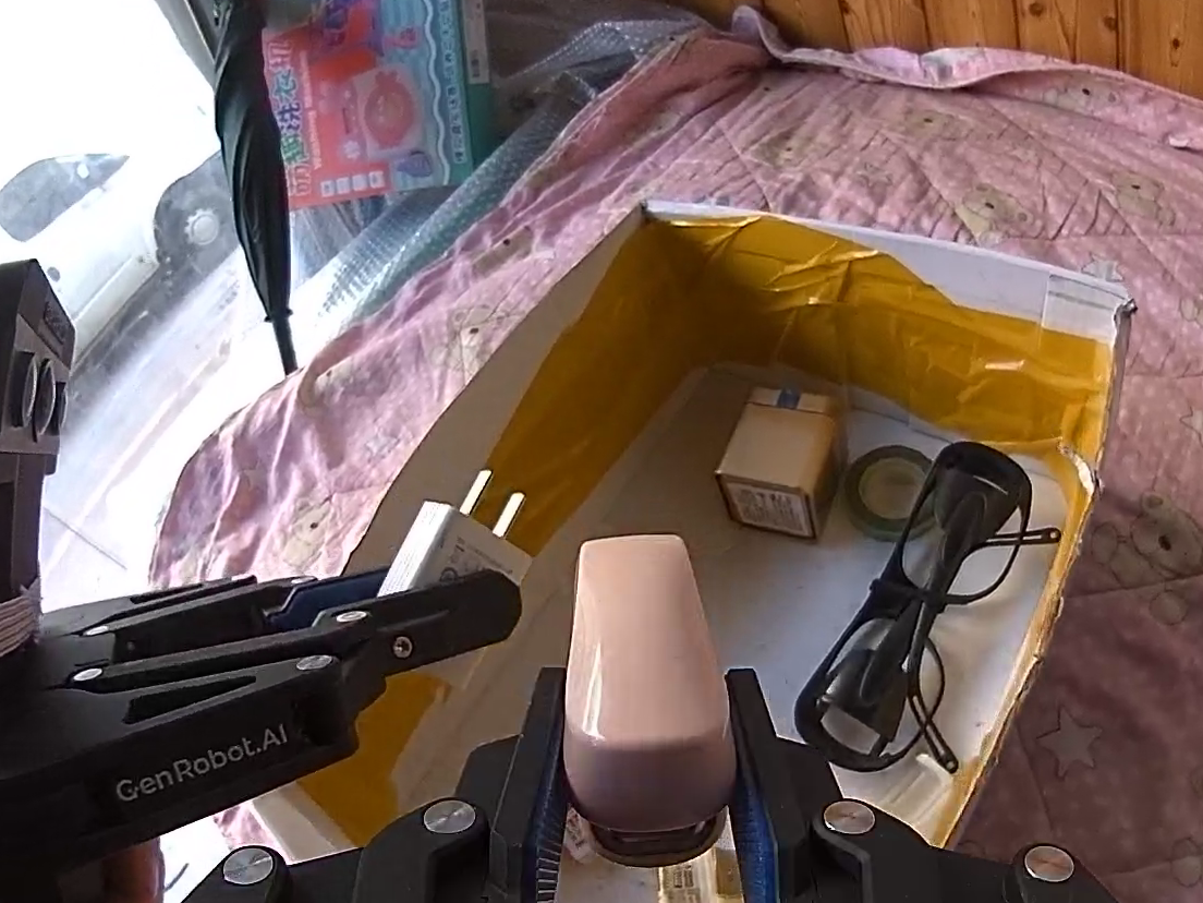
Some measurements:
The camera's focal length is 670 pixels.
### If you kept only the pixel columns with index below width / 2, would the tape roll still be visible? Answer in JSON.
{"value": "no"}

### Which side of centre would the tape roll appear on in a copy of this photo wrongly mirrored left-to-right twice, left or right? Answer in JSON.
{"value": "right"}

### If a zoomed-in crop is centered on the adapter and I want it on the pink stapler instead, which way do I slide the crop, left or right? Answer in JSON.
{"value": "right"}

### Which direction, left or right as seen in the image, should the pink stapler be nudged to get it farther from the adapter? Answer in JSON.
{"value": "right"}

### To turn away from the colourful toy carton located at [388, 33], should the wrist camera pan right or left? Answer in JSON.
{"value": "right"}

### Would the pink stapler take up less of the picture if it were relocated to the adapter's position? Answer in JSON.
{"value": "yes"}

